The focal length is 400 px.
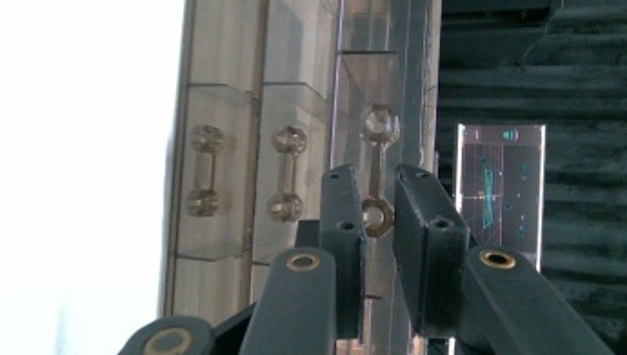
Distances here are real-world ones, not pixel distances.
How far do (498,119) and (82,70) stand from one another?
192.1 cm

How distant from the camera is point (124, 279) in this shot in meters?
0.15

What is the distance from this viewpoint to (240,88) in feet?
0.53

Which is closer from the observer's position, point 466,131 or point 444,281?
point 444,281

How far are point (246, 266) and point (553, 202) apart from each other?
1950mm

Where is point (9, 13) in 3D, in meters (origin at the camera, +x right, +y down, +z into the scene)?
(-0.077, -0.042, 0.105)

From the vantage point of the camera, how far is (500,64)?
69.76 inches

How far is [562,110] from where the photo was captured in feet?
5.62

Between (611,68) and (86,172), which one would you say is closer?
(86,172)

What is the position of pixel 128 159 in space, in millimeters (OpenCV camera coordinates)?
(-66, -7, 146)

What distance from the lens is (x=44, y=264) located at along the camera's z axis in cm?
11.9

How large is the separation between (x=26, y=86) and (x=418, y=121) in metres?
0.11

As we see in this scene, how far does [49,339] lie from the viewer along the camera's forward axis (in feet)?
0.40

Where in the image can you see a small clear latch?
(377, 133)

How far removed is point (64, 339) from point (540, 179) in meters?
1.65

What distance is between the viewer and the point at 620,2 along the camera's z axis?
1.64m

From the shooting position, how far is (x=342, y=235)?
0.08 m

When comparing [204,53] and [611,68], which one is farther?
[611,68]
